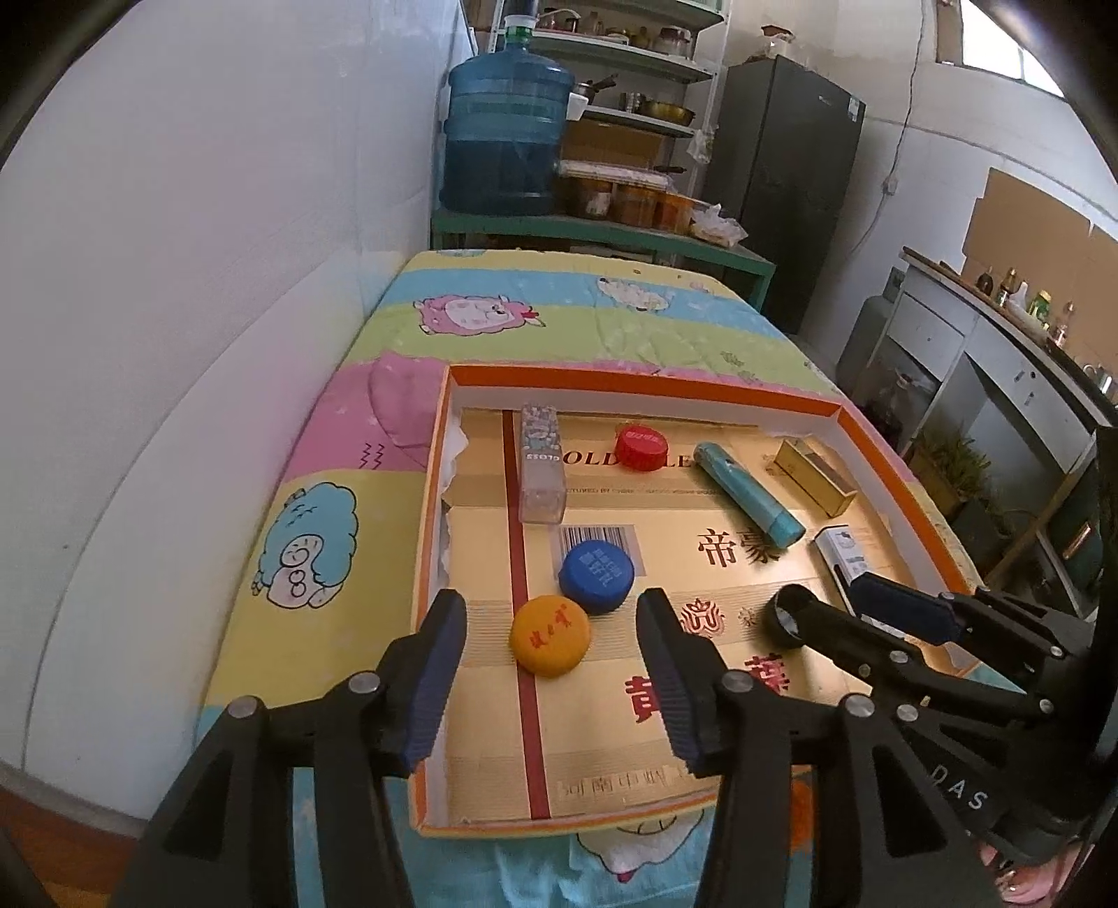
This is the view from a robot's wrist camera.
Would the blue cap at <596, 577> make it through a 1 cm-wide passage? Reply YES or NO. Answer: NO
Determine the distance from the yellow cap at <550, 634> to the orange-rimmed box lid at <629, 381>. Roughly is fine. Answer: 17 cm
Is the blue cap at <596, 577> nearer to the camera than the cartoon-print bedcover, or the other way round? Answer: the blue cap
